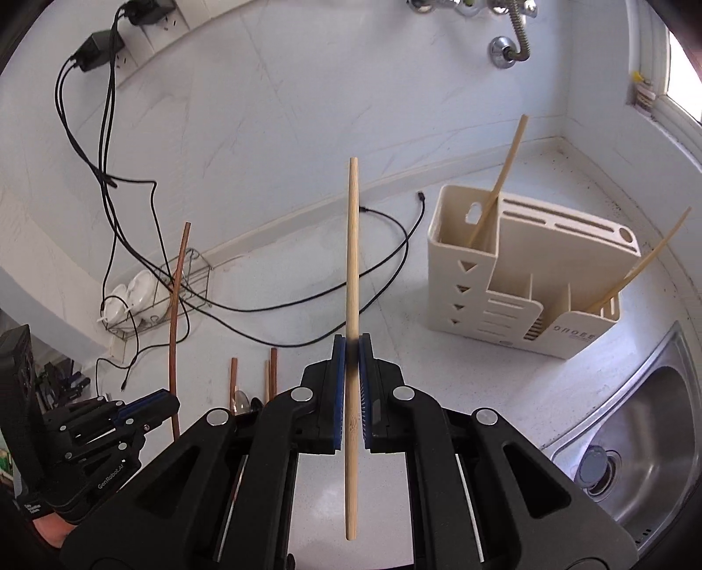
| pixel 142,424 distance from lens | 12.9 centimetres |
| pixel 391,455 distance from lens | 25.7 centimetres |
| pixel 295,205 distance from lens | 46.8 centimetres |
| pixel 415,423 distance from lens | 6.5 centimetres |
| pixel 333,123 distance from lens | 36.1 centimetres |
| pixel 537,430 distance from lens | 21.9 centimetres |
